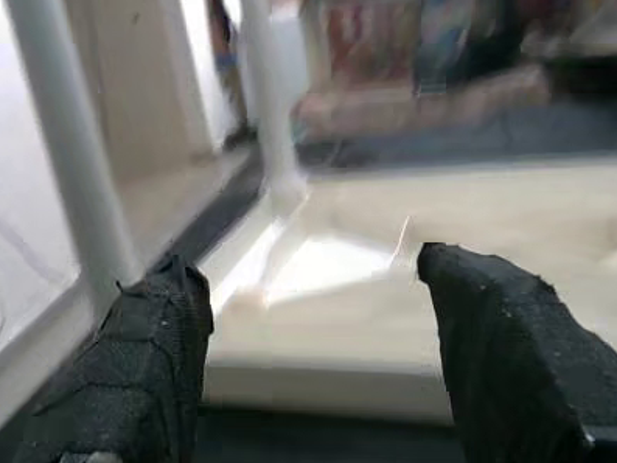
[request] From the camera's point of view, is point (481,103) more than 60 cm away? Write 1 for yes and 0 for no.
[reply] 1
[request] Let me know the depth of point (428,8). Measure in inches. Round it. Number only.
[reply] 47
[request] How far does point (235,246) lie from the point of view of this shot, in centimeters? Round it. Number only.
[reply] 55
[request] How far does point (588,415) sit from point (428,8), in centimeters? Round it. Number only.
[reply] 124
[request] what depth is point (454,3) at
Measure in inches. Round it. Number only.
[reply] 47
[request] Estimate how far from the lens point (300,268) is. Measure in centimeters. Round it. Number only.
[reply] 54
